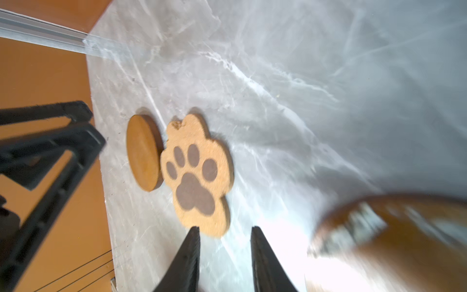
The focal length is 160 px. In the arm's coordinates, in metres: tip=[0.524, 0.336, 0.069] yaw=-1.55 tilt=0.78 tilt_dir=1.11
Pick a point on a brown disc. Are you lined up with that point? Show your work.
Brown disc: at (145, 147)
Going straight down, the gripper lands at: (264, 204)
Gap right in the image ≈ -0.182 m
Gap up in the image ≈ 0.024 m
Image right, in the arm's axes = (cos(yaw), sin(yaw)) = (cos(-1.55), sin(-1.55)) = (0.021, -1.000)
Image up, in the arm's axes = (-sin(yaw), cos(yaw)) = (1.000, 0.021)
Move = gap right · image right + gap up · image up = -0.182 · (0.021, -1.000) + 0.024 · (1.000, 0.021) = (0.020, 0.183) m
Target = tip + move = (0.524, 0.336) + (0.020, 0.183) = (0.544, 0.519) m
Length of the move = √(0.020² + 0.183²) = 0.184 m
Lined up (within 0.02 m)? 0.184 ≥ 0.02, so no
